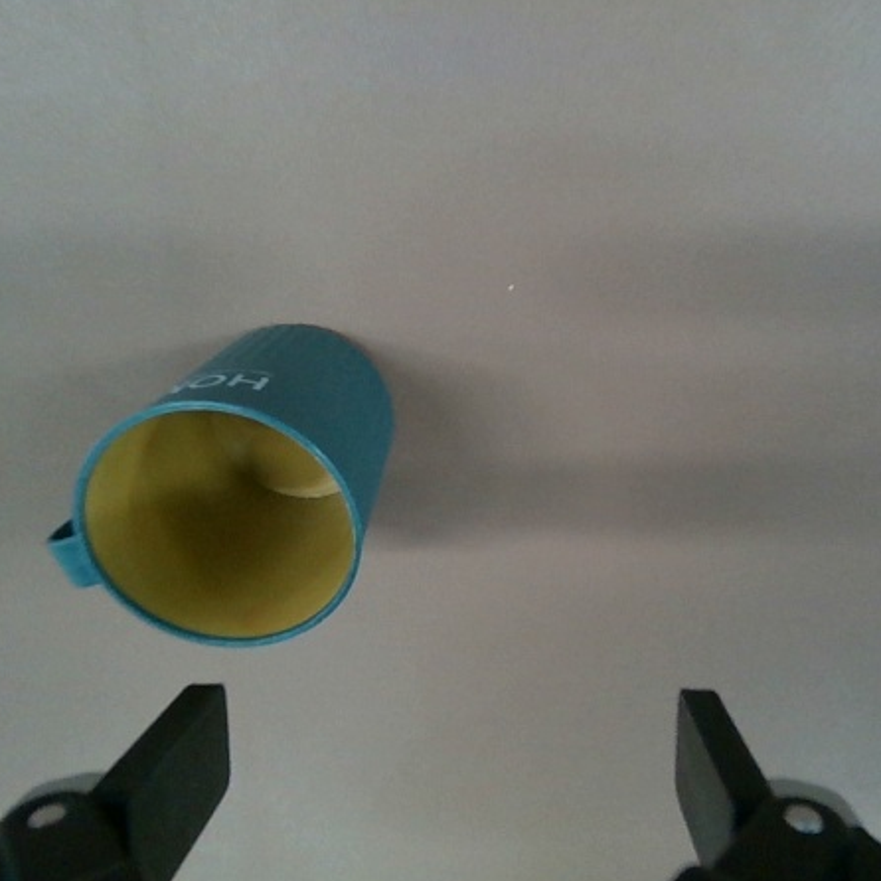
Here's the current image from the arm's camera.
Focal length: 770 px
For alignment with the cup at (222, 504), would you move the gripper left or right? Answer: left
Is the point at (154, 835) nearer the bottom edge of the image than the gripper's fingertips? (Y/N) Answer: Y
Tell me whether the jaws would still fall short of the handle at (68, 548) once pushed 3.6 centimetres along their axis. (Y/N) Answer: Y
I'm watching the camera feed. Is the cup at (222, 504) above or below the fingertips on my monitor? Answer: above
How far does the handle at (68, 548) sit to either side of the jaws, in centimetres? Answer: left: 13.0
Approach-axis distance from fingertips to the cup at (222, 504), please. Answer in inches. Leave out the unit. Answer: 5.5
